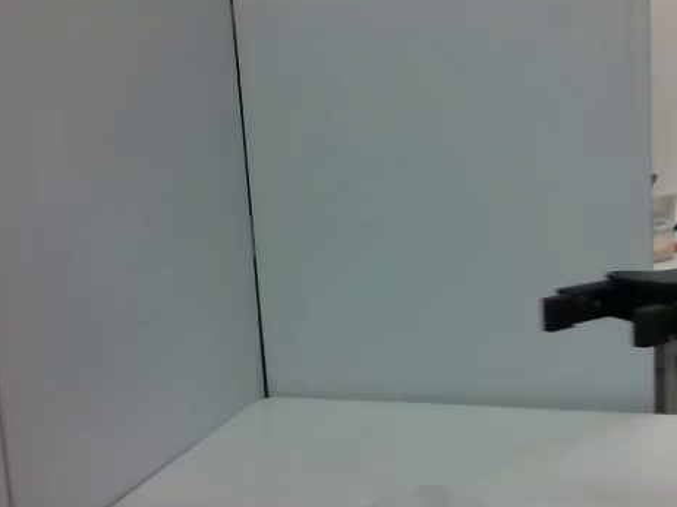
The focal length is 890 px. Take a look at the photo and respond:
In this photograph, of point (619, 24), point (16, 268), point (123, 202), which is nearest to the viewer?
point (16, 268)

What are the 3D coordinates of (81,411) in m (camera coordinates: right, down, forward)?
(-0.198, 0.121, 0.676)

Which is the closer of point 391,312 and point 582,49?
point 582,49

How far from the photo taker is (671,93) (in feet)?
7.858

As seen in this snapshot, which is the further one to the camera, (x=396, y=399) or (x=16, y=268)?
(x=396, y=399)

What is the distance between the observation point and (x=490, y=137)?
34.07 inches

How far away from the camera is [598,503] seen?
666 millimetres

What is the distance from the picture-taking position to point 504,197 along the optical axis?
2.860 ft

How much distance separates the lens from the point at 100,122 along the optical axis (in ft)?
2.289

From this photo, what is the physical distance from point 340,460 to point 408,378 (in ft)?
0.574

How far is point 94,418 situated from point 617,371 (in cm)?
49.0

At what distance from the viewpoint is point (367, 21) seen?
881 mm

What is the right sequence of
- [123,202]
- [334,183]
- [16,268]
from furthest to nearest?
1. [334,183]
2. [123,202]
3. [16,268]

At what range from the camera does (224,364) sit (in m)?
0.901

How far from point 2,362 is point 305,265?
0.406 meters

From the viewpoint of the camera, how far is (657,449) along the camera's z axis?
2.497 ft

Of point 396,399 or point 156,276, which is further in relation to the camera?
point 396,399

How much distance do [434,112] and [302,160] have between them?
0.145m

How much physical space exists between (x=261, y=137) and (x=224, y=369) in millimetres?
246

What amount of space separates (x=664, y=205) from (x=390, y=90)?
1582mm

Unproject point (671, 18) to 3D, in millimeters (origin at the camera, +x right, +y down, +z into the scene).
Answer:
(848, -600, 2368)

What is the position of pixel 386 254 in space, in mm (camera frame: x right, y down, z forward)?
(49, 1, 919)

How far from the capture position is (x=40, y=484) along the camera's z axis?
2.077 feet
